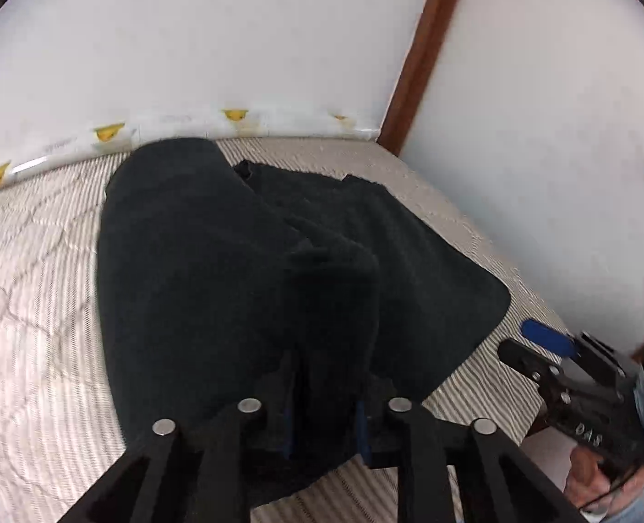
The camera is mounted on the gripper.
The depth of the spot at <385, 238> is 11.4 in.
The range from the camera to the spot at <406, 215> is 13.3 in.
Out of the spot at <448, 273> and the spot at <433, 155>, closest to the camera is the spot at <448, 273>.
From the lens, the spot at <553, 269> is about 18.7 in away.
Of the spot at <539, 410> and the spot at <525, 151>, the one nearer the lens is the spot at <539, 410>.
